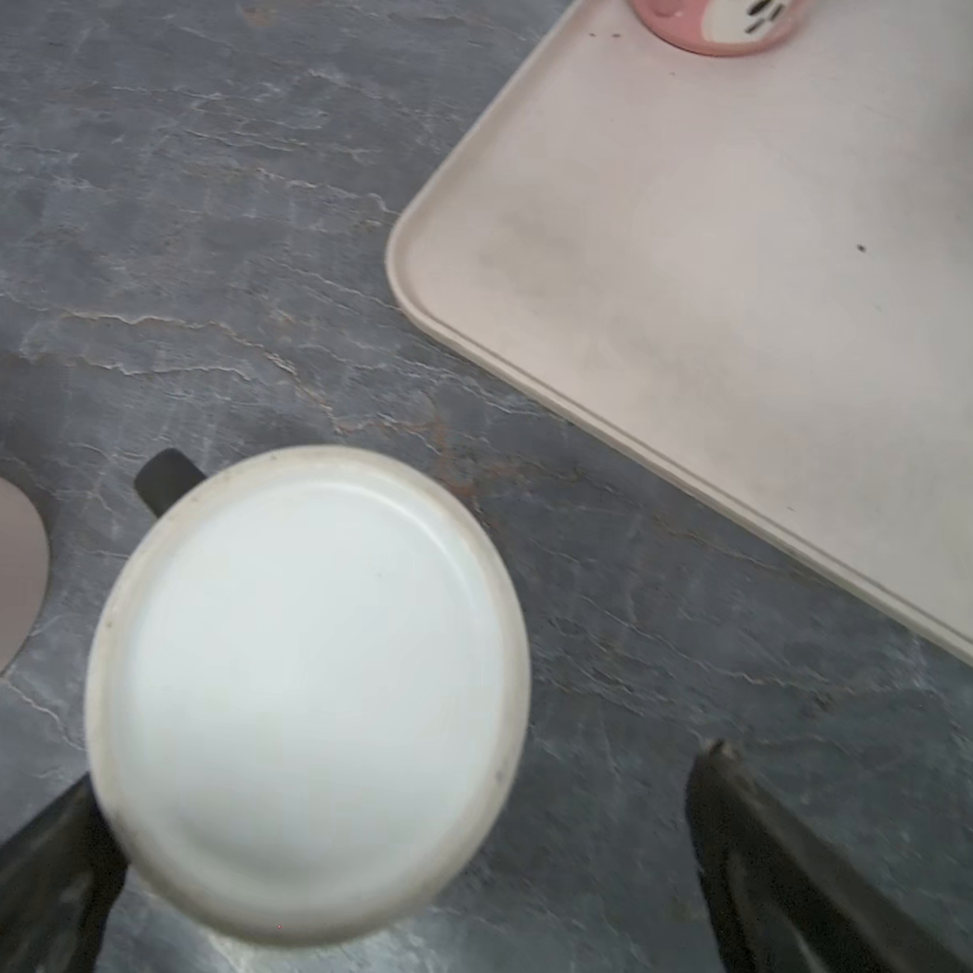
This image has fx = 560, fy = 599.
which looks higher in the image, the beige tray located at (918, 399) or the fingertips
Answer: the beige tray located at (918, 399)
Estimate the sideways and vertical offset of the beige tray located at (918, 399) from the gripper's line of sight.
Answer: right by 18.4 centimeters and up by 2.0 centimeters
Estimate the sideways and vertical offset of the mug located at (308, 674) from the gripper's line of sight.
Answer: left by 1.4 centimeters and up by 2.6 centimeters
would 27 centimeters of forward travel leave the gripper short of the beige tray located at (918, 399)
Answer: no
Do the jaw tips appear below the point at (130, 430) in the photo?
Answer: yes
